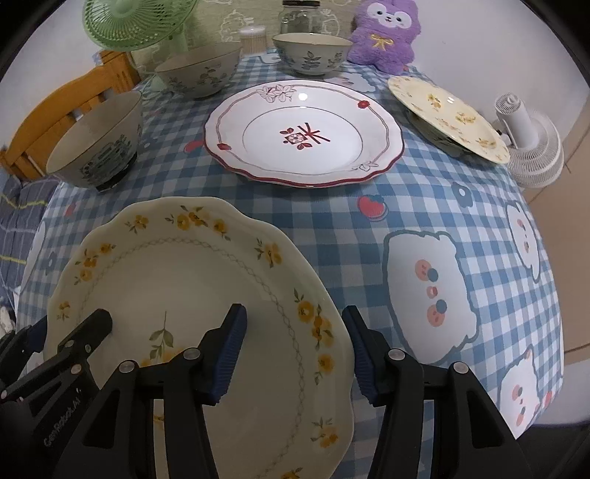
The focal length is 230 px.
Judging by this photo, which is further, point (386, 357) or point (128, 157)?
point (128, 157)

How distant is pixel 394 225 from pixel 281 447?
0.539 ft

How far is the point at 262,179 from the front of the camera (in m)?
0.136

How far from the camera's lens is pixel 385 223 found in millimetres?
161

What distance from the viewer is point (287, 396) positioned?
0.322 feet

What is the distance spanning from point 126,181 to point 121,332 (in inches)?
6.18

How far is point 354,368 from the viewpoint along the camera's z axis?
0.283 ft

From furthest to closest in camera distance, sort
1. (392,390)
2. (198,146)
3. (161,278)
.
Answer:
1. (198,146)
2. (161,278)
3. (392,390)

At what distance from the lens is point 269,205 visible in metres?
0.166

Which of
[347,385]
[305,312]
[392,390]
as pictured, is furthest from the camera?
[305,312]

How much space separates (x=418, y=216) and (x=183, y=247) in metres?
0.177

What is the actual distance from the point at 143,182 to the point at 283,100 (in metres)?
0.171

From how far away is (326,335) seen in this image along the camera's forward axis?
0.315ft

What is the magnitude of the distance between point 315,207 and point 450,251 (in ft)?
0.382

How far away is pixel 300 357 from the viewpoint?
0.103 m

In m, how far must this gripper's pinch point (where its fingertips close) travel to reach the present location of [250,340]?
0.030

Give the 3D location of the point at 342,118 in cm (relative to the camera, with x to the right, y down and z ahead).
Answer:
(5.2, -14.3, 20.8)

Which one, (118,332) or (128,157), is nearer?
(118,332)

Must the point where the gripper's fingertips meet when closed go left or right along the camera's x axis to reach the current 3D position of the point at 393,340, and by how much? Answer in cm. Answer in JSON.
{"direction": "right", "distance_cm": 6.2}

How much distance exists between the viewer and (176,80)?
19.0cm

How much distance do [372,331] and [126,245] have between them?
6.22 inches

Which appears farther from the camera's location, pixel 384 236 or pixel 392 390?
pixel 384 236

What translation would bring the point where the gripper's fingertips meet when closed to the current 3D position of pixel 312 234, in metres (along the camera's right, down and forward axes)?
(0.012, -0.050, 0.027)

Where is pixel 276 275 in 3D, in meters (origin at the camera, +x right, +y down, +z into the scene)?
(-0.009, 0.011, 0.114)

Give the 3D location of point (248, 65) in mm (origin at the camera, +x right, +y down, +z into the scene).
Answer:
(-83, -346, 307)

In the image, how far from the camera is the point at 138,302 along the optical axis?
123 mm

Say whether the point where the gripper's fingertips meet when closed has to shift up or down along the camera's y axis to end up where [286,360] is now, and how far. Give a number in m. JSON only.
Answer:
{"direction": "down", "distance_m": 0.018}
